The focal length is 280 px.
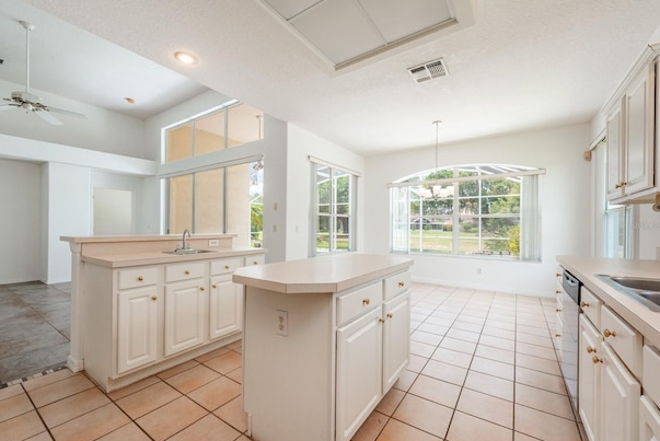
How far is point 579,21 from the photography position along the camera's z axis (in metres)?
2.13

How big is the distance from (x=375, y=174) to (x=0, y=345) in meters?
6.06

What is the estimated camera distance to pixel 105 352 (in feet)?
6.31

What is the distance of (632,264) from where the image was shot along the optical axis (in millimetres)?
2068

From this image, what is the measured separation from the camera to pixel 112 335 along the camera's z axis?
73.9 inches

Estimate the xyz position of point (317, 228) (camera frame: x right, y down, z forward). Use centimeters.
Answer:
(-22, 14, 489)

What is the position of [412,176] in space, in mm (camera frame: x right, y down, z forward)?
(1729, -921, 5925)

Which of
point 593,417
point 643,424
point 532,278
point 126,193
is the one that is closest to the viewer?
point 643,424

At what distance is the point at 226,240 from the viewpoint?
3291 mm

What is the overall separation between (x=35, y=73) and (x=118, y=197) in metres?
2.82

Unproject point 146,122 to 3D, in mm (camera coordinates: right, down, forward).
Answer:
(-4839, -2581, 7150)

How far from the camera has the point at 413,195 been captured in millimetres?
5970

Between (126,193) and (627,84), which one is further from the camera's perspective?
(126,193)

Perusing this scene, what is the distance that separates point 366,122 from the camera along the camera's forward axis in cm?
421

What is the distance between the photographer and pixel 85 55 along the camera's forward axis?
4.30 m

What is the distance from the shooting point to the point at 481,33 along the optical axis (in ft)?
7.37

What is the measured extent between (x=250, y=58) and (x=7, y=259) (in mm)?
6682

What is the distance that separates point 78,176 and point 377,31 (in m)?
6.63

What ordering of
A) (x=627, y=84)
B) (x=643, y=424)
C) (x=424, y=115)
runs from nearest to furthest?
(x=643, y=424) → (x=627, y=84) → (x=424, y=115)

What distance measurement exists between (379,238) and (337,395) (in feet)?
16.7

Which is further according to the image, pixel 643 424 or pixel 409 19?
pixel 409 19

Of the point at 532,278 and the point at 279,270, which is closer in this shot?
the point at 279,270

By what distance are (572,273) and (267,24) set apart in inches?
109
